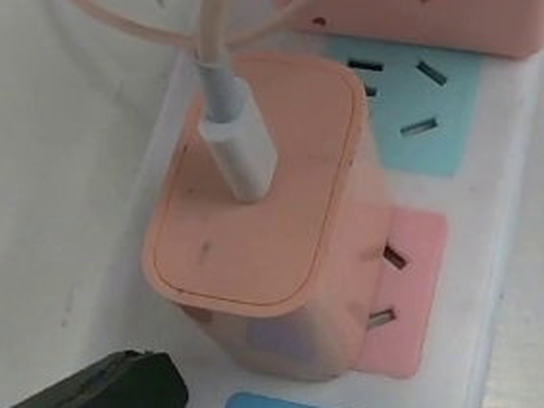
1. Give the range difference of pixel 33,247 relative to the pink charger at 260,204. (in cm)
8.8 centimeters, approximately.
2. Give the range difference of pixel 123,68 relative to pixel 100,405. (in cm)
11.6 centimeters, approximately.
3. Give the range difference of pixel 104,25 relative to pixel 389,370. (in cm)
8.9 centimeters, approximately.
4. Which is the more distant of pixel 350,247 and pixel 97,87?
Pixel 97,87 is the more distant one.
